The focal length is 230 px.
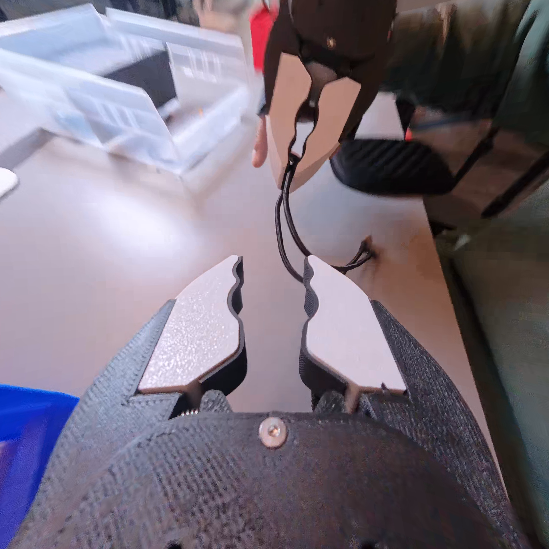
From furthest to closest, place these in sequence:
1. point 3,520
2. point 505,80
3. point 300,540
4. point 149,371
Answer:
point 505,80 → point 3,520 → point 149,371 → point 300,540

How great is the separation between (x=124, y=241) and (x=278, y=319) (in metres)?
0.195

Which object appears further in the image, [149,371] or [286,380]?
[286,380]

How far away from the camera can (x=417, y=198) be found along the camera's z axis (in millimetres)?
335

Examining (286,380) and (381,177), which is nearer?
(286,380)

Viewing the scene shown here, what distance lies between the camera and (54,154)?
33.8cm

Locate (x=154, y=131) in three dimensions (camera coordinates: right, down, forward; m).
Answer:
(-0.147, -0.174, 0.281)

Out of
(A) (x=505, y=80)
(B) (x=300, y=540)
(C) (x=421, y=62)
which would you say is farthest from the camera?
(A) (x=505, y=80)

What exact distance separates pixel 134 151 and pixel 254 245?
234 mm

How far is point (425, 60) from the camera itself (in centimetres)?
25.0

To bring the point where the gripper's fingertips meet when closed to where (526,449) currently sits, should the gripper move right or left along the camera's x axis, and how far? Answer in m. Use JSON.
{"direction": "right", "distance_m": 0.182}

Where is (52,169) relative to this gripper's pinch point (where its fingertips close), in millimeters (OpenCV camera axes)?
(-307, -136, 174)

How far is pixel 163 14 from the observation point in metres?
3.166

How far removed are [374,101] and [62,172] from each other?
23.61 inches

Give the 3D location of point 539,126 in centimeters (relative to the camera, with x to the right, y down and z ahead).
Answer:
(31.9, -17.8, 27.7)

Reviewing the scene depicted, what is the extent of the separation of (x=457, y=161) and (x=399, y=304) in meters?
2.197

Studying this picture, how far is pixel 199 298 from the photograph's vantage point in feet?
0.307

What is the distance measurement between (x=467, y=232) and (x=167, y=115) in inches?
21.15

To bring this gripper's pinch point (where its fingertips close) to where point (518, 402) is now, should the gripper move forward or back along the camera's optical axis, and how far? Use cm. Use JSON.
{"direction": "forward", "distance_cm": 3.0}

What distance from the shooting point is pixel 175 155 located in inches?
11.92

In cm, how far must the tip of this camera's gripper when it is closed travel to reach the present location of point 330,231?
16.8

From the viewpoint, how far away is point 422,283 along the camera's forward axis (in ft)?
0.833

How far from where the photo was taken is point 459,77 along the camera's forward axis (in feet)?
0.875

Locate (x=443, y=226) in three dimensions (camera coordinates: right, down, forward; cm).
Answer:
(31.1, -8.8, 42.4)

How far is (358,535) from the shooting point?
38mm

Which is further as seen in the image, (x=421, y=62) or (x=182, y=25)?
(x=182, y=25)

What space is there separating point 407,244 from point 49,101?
51.1 cm
